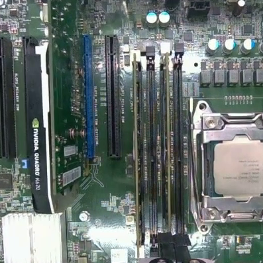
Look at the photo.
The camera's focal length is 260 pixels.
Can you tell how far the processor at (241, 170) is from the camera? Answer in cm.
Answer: 18.8 centimeters
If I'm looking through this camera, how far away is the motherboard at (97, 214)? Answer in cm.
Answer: 20.4 centimeters
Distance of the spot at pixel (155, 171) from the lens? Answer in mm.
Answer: 199 millimeters
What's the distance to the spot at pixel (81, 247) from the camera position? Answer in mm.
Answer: 204 millimeters
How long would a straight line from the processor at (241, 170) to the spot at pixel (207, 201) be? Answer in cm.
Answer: 3.4 centimeters
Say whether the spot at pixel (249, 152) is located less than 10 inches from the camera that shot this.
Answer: yes
